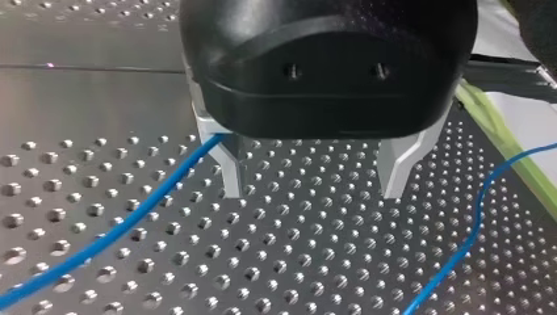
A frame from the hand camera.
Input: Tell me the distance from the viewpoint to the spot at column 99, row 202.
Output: 23.6 centimeters
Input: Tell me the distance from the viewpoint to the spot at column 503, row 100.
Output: 52.6 centimeters
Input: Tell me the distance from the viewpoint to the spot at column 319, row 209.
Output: 30.0 centimeters
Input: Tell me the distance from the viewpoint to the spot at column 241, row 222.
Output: 26.6 centimeters
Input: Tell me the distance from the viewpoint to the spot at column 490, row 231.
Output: 36.6 centimeters
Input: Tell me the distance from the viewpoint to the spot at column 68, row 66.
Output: 28.7 centimeters
